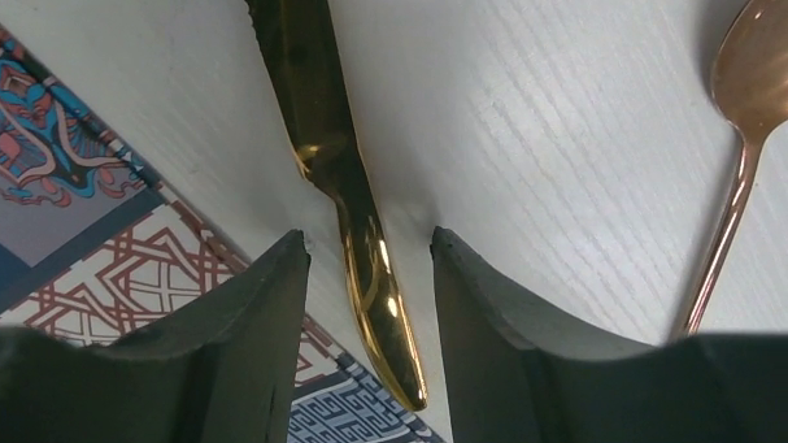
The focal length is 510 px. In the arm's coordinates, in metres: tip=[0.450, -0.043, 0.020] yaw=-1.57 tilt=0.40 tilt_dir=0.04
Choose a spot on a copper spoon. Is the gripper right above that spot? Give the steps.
Copper spoon: at (749, 79)
Going straight down, the gripper lands at: (369, 237)
Gap right in the image ≈ 0.092 m
Gap up in the image ≈ 0.050 m
Image right, in the arm's axes = (cos(yaw), sin(yaw)) = (cos(-1.57), sin(-1.57)) = (0.001, -1.000)
Image up, in the arm's axes = (-sin(yaw), cos(yaw)) = (1.000, 0.001)
Move = gap right × image right + gap up × image up = 0.092 × (0.001, -1.000) + 0.050 × (1.000, 0.001) = (0.050, -0.092) m
New position = tip + move = (0.450, -0.043) + (0.050, -0.092) = (0.500, -0.135) m
Length of the move = √(0.050² + (-0.092)²) = 0.105 m
Lined up (within 0.02 m)? 0.105 ≥ 0.02, so no
